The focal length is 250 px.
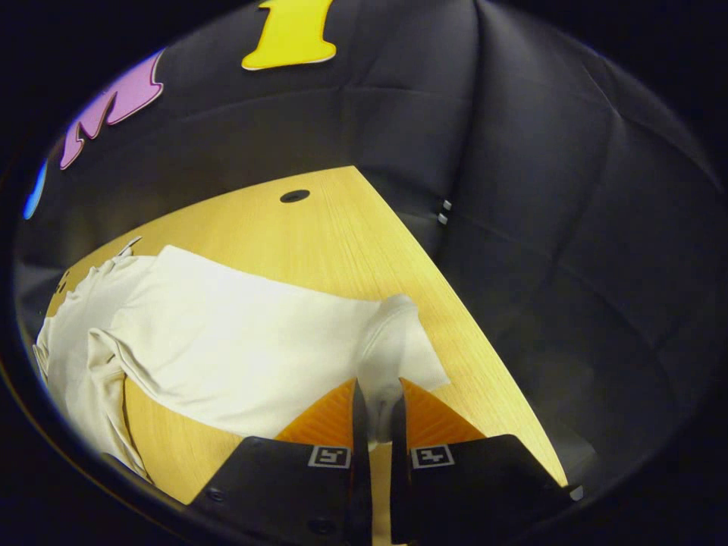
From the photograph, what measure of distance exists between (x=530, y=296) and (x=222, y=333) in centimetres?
47.6

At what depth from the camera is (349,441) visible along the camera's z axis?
71mm

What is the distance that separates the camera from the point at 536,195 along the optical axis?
1.011ft

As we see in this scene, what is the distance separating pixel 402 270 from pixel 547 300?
1.046ft

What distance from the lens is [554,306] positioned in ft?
1.095

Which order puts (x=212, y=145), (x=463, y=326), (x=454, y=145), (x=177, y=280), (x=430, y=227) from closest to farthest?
1. (x=463, y=326)
2. (x=177, y=280)
3. (x=212, y=145)
4. (x=454, y=145)
5. (x=430, y=227)

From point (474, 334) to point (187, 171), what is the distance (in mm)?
590

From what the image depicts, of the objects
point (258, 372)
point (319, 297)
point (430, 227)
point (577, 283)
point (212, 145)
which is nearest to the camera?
point (258, 372)

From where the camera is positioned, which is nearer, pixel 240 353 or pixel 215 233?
pixel 240 353

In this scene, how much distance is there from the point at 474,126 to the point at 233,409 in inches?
22.83

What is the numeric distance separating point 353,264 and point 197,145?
1.435 feet

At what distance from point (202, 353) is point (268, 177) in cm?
46.1

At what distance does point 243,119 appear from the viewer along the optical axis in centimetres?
33.0

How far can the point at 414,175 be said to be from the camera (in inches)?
19.66

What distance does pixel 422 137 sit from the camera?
16.75 inches

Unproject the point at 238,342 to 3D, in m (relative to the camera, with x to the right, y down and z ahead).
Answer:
(-0.103, 0.063, 0.174)

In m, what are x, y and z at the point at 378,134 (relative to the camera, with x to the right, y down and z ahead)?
(0.025, -0.331, 0.438)

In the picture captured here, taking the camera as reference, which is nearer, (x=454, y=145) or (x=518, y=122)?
(x=518, y=122)

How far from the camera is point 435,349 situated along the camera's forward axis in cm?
16.1

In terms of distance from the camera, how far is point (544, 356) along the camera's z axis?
367 millimetres

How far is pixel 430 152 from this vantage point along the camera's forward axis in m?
0.449

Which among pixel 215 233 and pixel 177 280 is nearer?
pixel 177 280

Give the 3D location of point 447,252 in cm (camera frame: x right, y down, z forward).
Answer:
(19.7, -5.5, 55.6)
